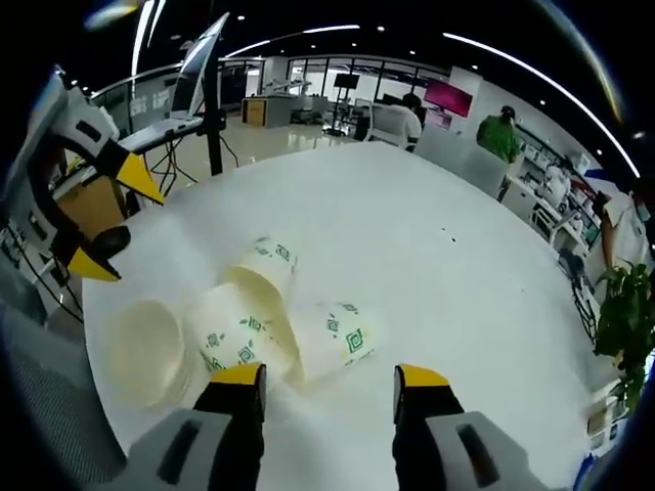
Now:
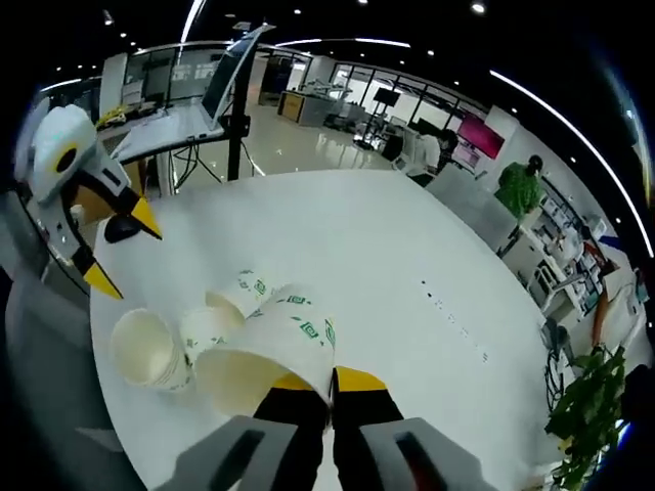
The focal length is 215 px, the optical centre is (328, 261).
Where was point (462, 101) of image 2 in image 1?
[421, 70]
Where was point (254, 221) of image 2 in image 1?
[252, 203]
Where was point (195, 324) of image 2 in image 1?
[212, 309]
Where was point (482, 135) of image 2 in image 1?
[449, 97]
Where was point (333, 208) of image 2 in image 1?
[330, 178]
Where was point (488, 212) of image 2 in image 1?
[477, 161]
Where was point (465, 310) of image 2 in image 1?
[488, 251]
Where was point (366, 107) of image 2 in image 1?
[329, 96]
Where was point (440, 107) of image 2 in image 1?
[400, 81]
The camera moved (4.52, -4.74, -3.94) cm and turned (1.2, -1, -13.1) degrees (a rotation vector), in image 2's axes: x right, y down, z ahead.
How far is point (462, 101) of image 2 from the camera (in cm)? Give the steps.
Match in image 1: (421, 70)
Lens distortion: too large to triangulate
Depth: about 304.8 cm
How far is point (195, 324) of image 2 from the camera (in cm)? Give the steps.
Match in image 1: (212, 309)
Lens distortion: too large to triangulate
Depth: about 18.9 cm
